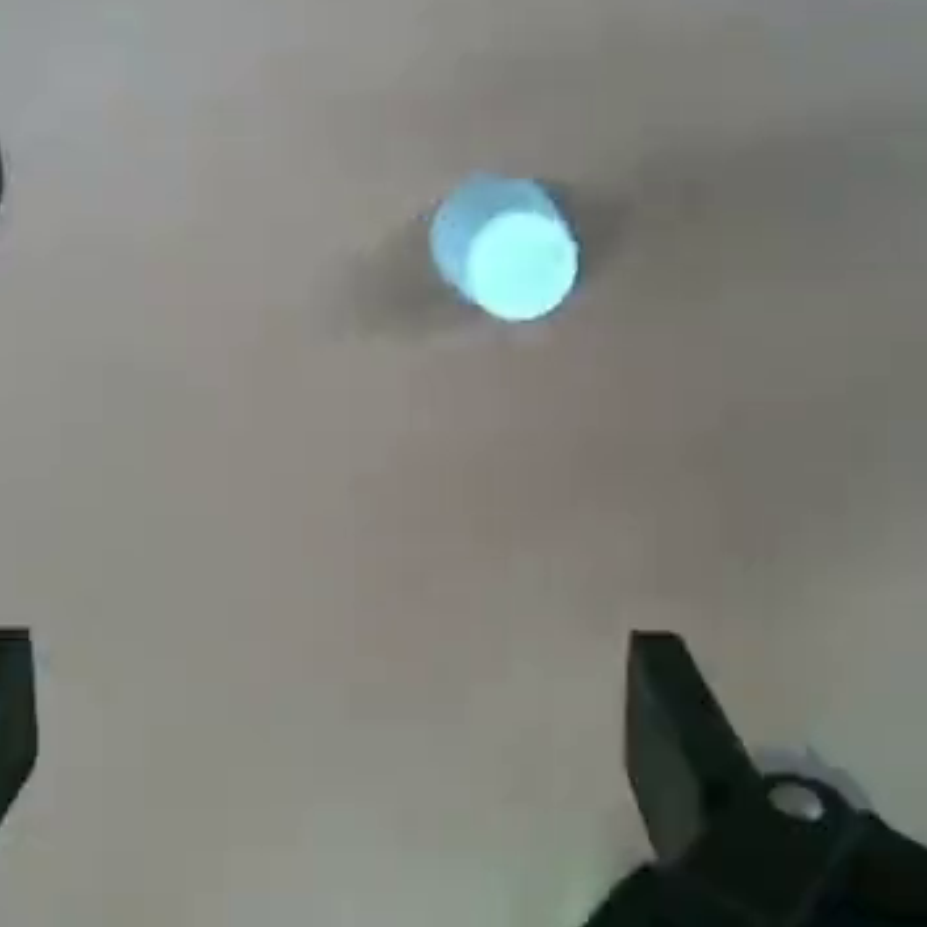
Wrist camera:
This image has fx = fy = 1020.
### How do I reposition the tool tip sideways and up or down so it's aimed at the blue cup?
Shift 5.9 centimeters right and 4.0 centimeters up.

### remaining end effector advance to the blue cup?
36.0 centimeters in the pointing direction.

